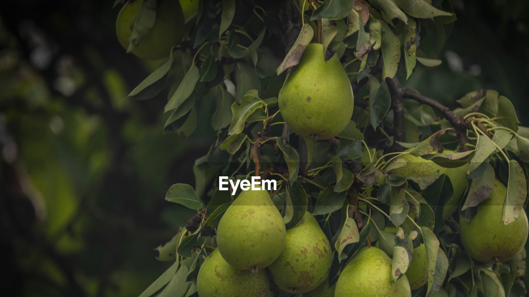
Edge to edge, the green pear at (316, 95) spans 6.8 centimetres.
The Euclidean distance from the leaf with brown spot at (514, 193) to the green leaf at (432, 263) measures 10.9 centimetres.
